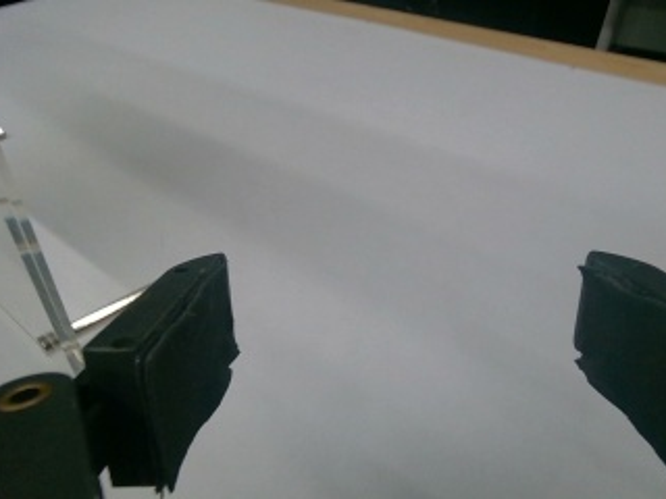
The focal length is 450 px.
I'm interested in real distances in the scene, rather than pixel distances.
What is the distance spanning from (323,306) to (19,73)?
37.0 centimetres

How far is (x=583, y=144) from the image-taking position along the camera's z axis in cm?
26.7

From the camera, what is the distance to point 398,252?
212 millimetres

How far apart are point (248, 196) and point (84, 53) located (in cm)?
29.1

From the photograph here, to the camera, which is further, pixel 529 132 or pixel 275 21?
pixel 275 21

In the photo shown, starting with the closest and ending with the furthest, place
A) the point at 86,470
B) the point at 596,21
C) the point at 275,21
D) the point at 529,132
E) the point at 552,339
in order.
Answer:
the point at 86,470 → the point at 552,339 → the point at 529,132 → the point at 275,21 → the point at 596,21

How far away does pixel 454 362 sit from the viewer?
16.8cm

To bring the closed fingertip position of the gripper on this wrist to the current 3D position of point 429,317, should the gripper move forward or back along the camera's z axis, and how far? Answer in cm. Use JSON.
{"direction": "forward", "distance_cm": 7.3}

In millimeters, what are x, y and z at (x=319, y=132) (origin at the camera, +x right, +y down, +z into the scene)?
(-8, -77, 297)

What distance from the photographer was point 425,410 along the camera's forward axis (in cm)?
15.5

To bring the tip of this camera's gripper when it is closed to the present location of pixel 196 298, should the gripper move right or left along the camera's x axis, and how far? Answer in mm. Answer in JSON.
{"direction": "left", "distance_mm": 39}

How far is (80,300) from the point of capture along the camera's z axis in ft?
0.670

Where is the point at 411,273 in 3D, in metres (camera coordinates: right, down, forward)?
(0.035, 0.011, 0.202)

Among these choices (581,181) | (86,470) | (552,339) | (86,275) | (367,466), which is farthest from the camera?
(581,181)

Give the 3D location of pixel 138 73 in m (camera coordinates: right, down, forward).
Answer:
(-0.160, -0.145, 0.382)

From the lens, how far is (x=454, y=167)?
10.17 inches

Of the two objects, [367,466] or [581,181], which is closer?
[367,466]

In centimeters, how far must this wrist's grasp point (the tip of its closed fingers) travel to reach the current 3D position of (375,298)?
8.3

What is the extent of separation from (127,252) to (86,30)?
36.2 centimetres

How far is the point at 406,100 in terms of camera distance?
1.052ft

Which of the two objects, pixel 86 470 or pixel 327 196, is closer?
pixel 86 470

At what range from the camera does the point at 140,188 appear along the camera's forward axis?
26.3 centimetres

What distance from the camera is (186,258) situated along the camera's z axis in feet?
0.716

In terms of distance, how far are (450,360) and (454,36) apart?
1.311 ft

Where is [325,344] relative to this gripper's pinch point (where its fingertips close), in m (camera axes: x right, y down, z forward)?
(-0.019, 0.031, 0.067)

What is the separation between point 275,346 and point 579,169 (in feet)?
0.643

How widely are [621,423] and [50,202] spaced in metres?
0.289
